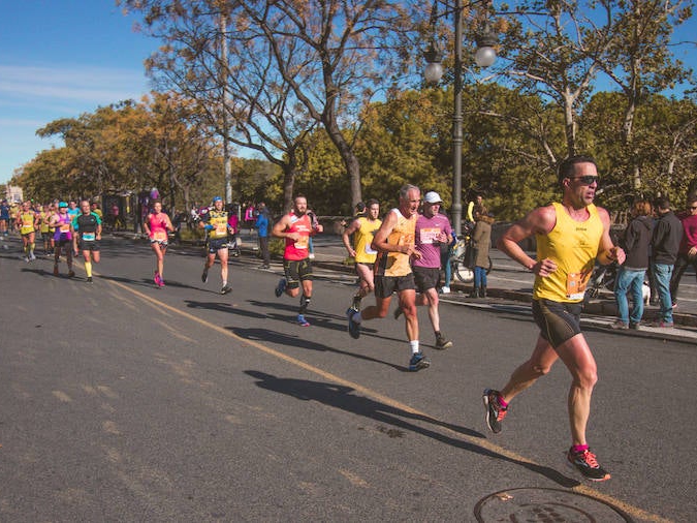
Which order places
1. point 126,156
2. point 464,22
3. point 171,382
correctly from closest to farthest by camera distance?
point 171,382 → point 464,22 → point 126,156

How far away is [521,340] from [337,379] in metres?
3.12

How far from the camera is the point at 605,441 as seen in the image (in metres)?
4.73

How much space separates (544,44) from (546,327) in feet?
49.6

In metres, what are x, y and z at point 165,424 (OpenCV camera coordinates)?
(-1.37, 1.22, 5.08)

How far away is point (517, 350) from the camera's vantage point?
7.90 meters

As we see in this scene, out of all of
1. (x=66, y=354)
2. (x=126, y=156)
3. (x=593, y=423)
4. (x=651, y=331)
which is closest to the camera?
(x=593, y=423)

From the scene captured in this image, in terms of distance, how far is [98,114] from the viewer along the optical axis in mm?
60650

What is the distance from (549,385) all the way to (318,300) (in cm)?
661

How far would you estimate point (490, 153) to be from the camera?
20.3 m

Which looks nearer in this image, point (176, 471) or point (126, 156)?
point (176, 471)

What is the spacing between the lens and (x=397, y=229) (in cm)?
716

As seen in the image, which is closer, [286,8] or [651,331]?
[651,331]

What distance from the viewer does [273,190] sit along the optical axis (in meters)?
59.9

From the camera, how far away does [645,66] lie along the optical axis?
17190mm

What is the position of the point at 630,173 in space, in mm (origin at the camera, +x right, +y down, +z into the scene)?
(7134, -2234, 17066)

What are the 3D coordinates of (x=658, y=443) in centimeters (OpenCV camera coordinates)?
(215, 127, 468)

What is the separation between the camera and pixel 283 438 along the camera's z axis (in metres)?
4.76

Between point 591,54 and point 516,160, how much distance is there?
3404mm

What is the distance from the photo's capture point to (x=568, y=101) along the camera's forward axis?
57.9ft

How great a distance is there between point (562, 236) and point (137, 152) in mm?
38493

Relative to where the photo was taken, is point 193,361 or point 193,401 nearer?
point 193,401

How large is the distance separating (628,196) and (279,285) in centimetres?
1050
